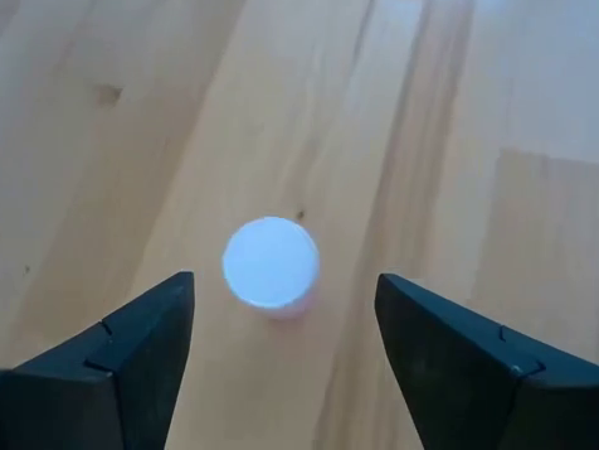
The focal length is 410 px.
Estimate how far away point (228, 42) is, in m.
0.219
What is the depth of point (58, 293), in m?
0.186
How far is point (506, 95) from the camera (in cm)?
18.8
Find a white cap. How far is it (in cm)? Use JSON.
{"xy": [271, 259], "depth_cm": 11.6}
